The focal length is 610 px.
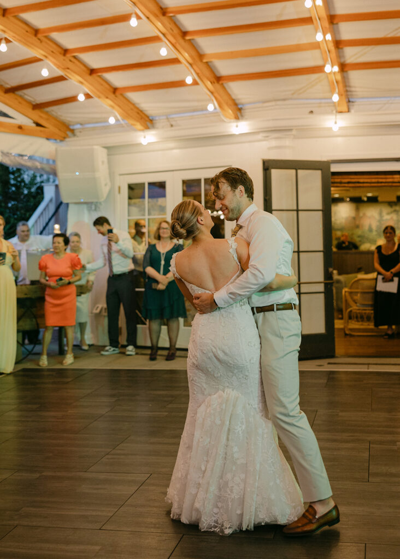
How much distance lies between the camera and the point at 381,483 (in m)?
3.20

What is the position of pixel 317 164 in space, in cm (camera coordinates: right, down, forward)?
(139, -136, 719)

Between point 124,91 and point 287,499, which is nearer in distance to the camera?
point 287,499

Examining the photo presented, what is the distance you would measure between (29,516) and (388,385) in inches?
148

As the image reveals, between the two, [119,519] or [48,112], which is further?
[48,112]

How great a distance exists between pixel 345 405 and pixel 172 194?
4056mm

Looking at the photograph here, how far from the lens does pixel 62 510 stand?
9.80 feet

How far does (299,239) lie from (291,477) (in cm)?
467

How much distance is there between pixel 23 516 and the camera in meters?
2.92

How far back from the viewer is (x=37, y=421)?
4.67 m

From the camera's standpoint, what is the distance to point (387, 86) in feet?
22.2

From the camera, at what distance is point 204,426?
2.73 metres

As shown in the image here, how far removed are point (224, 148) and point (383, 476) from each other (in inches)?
206

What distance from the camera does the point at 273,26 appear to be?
550 centimetres

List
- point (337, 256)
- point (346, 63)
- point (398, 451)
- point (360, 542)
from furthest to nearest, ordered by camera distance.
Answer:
point (337, 256) > point (346, 63) > point (398, 451) > point (360, 542)

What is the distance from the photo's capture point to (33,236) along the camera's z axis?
952 cm

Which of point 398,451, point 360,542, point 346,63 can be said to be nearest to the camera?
point 360,542

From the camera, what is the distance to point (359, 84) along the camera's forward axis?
266 inches

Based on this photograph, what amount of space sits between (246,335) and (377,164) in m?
5.37

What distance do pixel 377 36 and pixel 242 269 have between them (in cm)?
402

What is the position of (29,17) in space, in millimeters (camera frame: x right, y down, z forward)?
(-1601, -2470, 5734)

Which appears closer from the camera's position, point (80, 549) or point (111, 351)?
point (80, 549)

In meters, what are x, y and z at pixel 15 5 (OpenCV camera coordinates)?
(-1.67, -2.47, 5.50)
